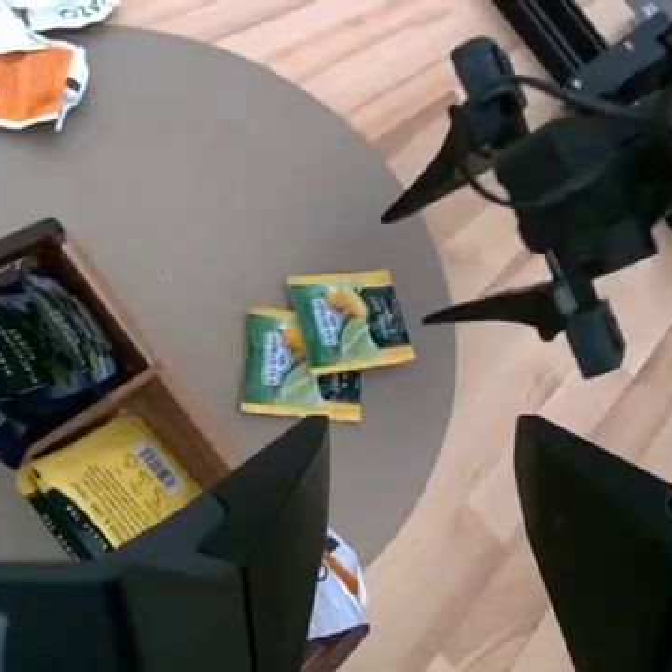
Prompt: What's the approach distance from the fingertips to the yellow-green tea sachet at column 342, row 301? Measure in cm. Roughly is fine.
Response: 28 cm

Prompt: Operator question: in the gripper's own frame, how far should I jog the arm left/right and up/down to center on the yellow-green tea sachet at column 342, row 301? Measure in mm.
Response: left 29 mm and down 53 mm

